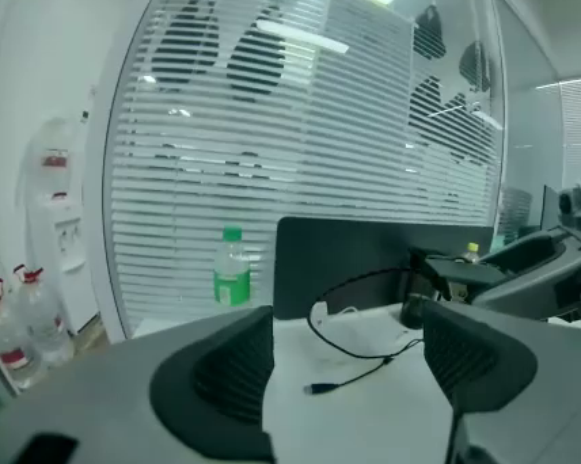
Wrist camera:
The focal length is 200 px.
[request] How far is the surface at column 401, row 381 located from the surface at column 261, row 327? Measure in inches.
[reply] 14.4in.
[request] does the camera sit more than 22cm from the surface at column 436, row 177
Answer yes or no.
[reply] Yes.
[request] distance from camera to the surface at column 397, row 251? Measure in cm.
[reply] 46.6cm.
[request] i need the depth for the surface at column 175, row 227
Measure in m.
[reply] 0.423m.
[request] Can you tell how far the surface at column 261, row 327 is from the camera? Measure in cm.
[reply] 8.4cm.
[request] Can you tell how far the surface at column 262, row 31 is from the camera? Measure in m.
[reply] 0.364m.
